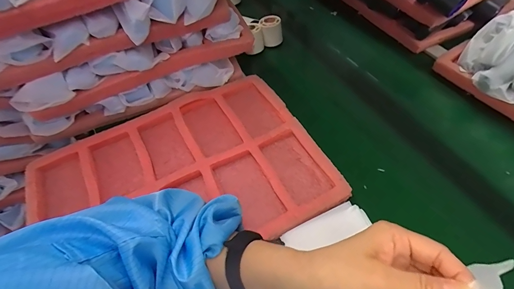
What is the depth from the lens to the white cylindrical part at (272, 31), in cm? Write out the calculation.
Edges: (271, 14), (271, 47)
Actual size parallel to the image plane ≈ 8.2 cm
Apparent size = 47 − 14 = 33 px
Focal length ≈ 300 px
Distance from the camera = focal length × actual size / apparent size = 300 × 8.2 / 33 = 74.5 cm
